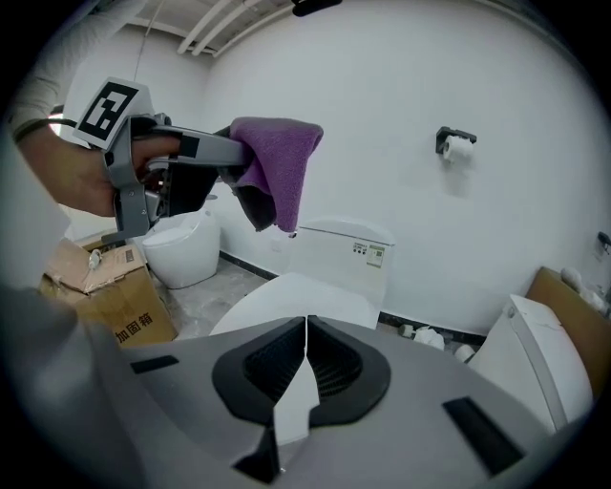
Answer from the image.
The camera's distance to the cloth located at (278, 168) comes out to 11 centimetres.
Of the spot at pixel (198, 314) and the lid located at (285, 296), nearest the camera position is the lid located at (285, 296).
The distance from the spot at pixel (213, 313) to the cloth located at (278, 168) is 102 centimetres.
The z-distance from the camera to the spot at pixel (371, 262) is 46 centimetres.
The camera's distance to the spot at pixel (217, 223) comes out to 112 centimetres.
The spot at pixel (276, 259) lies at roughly 110 centimetres from the camera.
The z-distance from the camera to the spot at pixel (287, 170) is 11 centimetres.
